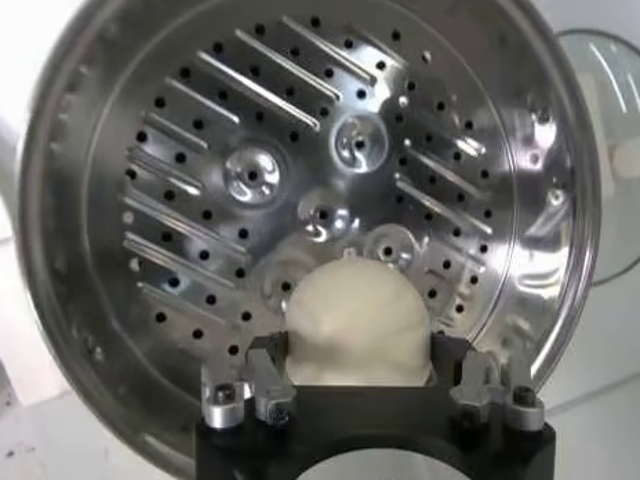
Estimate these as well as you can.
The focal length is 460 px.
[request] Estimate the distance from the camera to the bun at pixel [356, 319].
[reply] 22.2 cm from the camera.
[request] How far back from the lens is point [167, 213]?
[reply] Roughly 27.9 cm.
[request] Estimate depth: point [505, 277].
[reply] Approximately 32.0 cm.
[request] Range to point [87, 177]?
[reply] Estimated at 25.0 cm.
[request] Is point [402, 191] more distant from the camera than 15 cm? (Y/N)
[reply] Y
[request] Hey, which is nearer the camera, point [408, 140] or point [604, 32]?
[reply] The closer one is point [408, 140].
